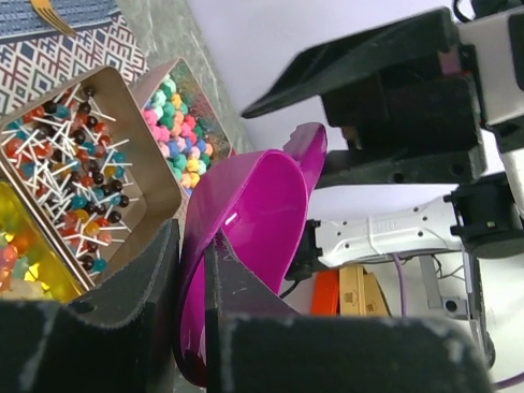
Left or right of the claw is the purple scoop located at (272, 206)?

right

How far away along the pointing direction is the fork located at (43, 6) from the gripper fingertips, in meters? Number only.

0.346

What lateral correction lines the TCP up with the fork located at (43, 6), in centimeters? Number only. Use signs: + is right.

-18.0

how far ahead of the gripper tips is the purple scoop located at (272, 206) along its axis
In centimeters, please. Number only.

2.3

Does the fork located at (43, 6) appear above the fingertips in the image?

yes

